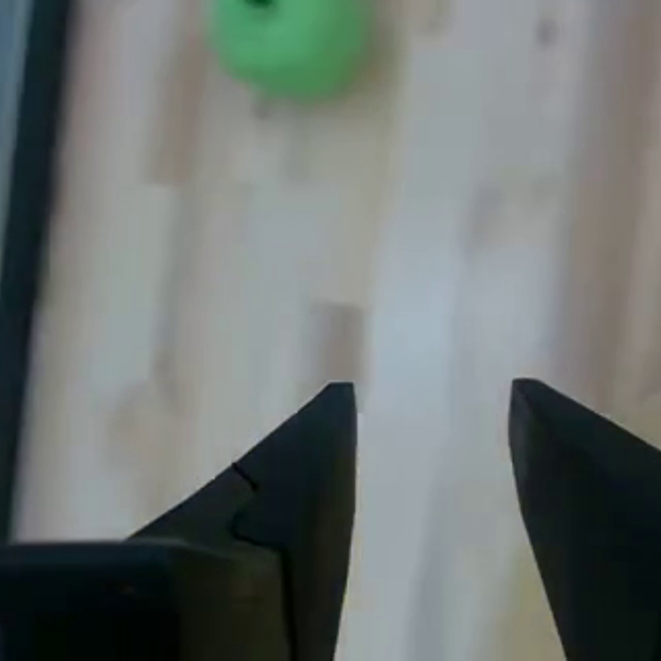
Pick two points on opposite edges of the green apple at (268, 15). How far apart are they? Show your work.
True span ≈ 7.6 cm
Opposite edges: (211, 15), (368, 15)
Apparent span = 368 - 211 = 157 px
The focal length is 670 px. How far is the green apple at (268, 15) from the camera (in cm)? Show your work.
Depth = focal length · true span / apparent span = 670 · 7.6 / 157 = 32.4 cm
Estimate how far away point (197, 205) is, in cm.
39.7
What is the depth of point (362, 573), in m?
0.36
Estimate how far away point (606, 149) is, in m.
0.32
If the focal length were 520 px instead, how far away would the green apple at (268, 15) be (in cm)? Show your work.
Depth = focal length · true span / apparent span = 520 · 7.6 / 157 = 25.2 cm
